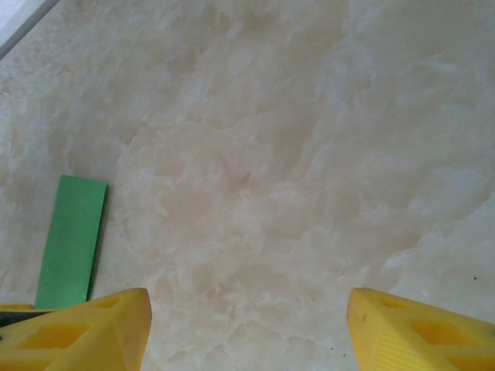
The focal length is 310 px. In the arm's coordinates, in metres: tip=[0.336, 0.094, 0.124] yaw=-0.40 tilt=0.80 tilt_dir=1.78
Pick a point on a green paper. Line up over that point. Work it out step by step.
Green paper: pixel (71, 241)
Where the gripper would land: (340, 272)
Gap right in the image ≈ -0.285 m
Gap up in the image ≈ 0.020 m
Image right, in the arm's axes = (cos(yaw), sin(yaw)) = (cos(-0.40), sin(-0.40)) = (0.921, -0.389)
Image up, in the arm's axes = (-sin(yaw), cos(yaw)) = (0.389, 0.921)
Move = gap right × image right + gap up × image up = -0.285 × (0.921, -0.389) + 0.020 × (0.389, 0.921) = (-0.255, 0.129) m
New position = tip + move = (0.336, 0.094) + (-0.255, 0.129) = (0.081, 0.223) m
Distance to move = √((-0.255)² + 0.129²) = 0.286 m
Lined up already (within 0.02 m)? 0.286 ≥ 0.02, so no
